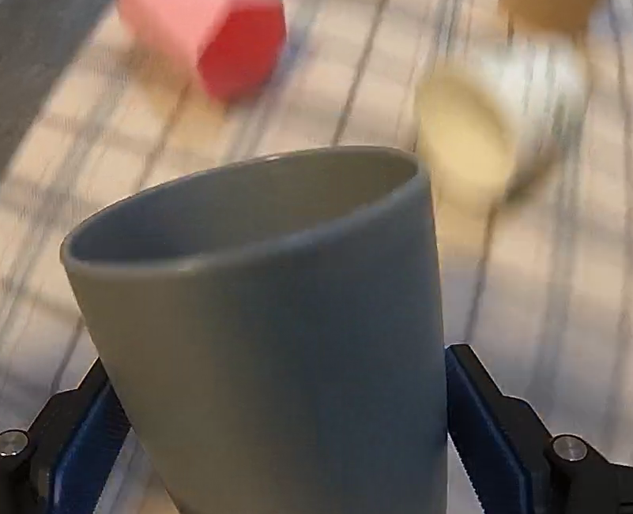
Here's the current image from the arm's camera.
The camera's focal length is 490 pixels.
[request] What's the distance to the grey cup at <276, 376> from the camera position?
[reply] 0.066 m
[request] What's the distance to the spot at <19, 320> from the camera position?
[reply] 0.221 m
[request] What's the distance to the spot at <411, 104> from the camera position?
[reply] 0.271 m
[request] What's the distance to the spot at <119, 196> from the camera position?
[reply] 0.245 m
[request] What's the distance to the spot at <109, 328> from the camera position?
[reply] 0.071 m
